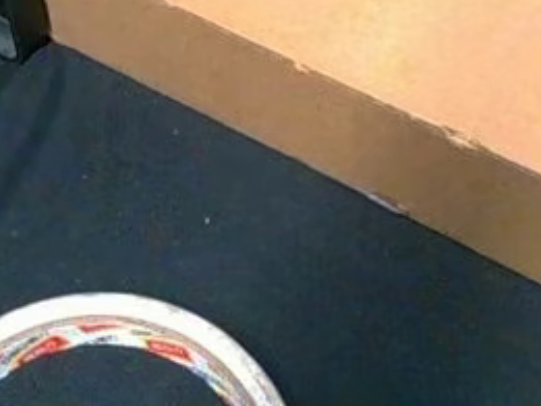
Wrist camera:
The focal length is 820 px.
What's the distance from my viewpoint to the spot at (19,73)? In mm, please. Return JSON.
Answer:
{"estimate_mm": 247}
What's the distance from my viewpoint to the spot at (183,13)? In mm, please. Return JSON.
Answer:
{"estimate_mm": 213}
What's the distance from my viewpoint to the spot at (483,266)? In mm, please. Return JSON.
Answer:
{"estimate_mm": 220}
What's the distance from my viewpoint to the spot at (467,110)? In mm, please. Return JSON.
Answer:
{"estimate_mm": 249}
